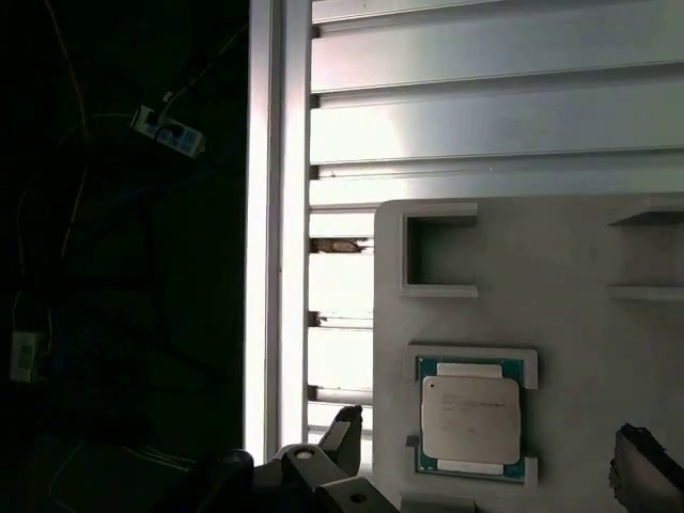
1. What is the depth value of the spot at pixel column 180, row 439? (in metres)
1.080
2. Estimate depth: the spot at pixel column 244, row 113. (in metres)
1.053
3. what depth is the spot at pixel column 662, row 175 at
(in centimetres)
18.7
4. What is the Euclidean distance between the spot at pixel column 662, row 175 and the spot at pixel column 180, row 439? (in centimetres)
115.9
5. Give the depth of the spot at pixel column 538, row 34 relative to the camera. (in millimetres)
201
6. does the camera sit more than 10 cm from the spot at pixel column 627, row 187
Yes
